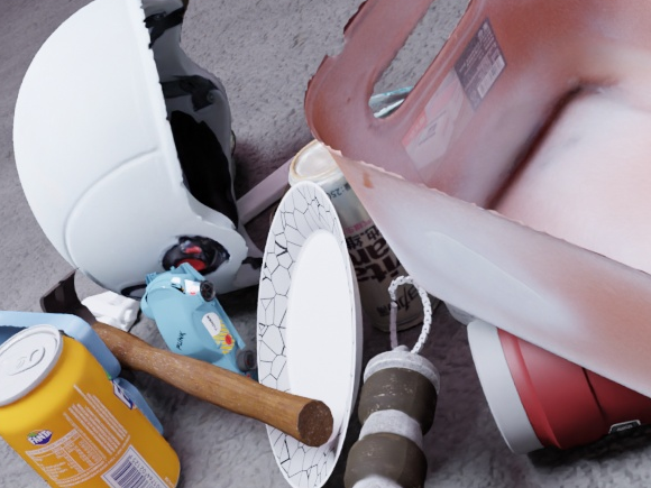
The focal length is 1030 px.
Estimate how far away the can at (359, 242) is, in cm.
68.1
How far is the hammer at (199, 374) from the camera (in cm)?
69.2
